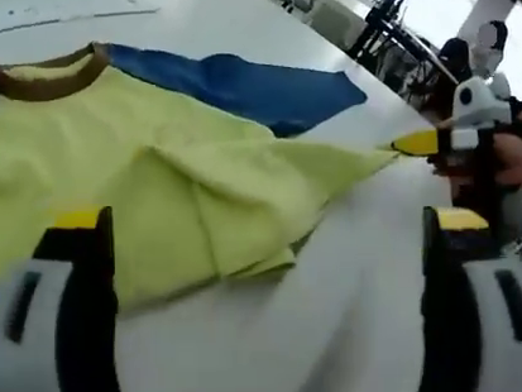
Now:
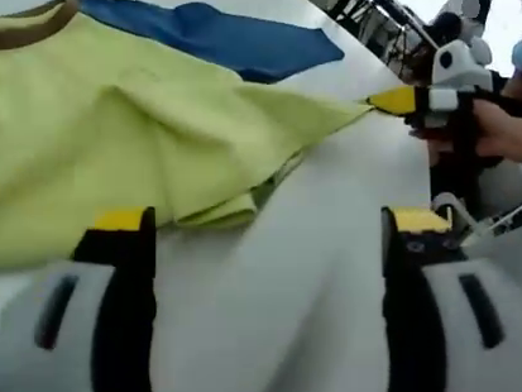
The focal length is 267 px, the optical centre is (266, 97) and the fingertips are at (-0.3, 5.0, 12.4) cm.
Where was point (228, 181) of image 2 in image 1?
[268, 238]
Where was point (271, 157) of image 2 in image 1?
[306, 212]
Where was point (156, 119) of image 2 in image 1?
[195, 180]
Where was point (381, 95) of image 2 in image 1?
[404, 138]
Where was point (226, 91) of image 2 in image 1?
[260, 149]
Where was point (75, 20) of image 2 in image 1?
[105, 74]
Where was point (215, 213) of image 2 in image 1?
[258, 267]
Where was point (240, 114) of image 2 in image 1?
[274, 171]
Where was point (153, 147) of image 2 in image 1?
[195, 210]
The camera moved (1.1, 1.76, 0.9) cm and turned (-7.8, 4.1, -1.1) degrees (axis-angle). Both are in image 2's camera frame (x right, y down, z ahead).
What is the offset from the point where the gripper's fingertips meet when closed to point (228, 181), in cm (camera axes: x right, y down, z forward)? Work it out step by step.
Match in image 1: (268, 238)
Lens distortion: too large to triangulate
Depth by eye: about 14.8 cm
Right of the camera: about -2.2 cm
Down from the camera: about 4.9 cm
Offset = (right, down, depth) - fingertips = (-2.2, 4.9, 14.8) - (-0.3, 5.0, 12.4) = (-1.9, -0.1, 2.4) cm
Would closing now pinch that exact spot? no
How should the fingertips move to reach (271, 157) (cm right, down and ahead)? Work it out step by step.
Match in image 1: (306, 212)
Lens distortion: too large to triangulate
Depth by eye: about 18.8 cm
Right of the camera = (x - centre x) * depth / focal length = (271 - 266) * 18.8 / 267 = 0.4 cm
Down from the camera = (y - centre y) * depth / focal length = (157 - 97) * 18.8 / 267 = 4.2 cm
Offset = (right, down, depth) - fingertips = (0.4, 4.2, 18.8) - (-0.3, 5.0, 12.4) = (0.7, -0.8, 6.4) cm
Would closing now pinch that exact spot? no
